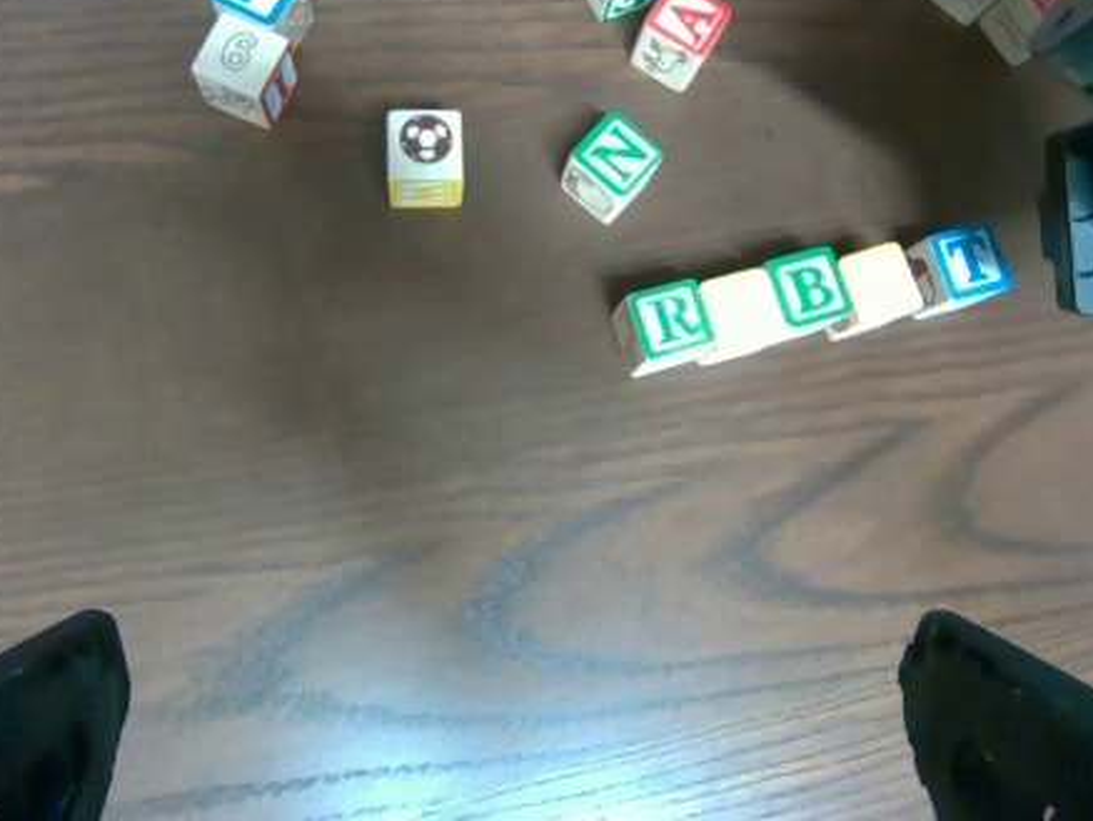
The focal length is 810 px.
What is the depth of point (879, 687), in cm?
33.2
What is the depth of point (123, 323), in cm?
32.9
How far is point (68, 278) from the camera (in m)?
0.330
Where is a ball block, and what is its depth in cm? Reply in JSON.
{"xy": [959, 260], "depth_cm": 33.7}
